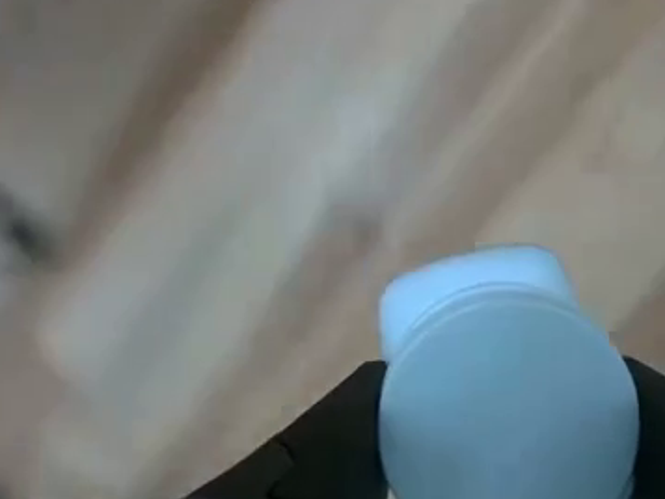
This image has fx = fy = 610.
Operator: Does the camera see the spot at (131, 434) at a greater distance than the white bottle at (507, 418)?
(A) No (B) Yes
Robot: (B)
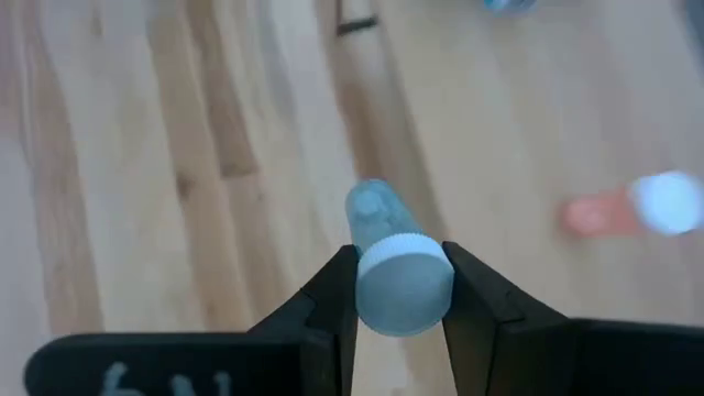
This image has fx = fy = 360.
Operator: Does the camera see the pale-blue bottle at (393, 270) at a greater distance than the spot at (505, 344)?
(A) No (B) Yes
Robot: (B)
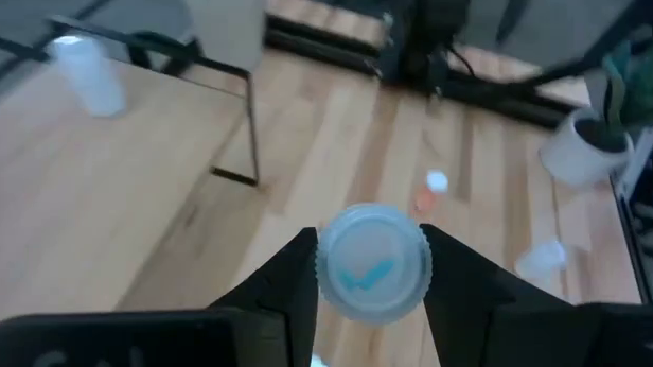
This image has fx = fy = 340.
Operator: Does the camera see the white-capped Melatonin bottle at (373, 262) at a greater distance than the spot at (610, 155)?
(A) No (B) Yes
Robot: (A)
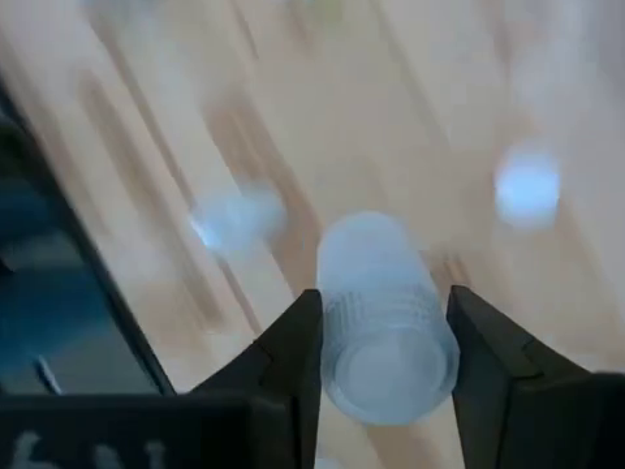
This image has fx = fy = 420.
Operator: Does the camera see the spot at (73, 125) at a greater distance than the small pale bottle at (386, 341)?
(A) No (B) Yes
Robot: (B)
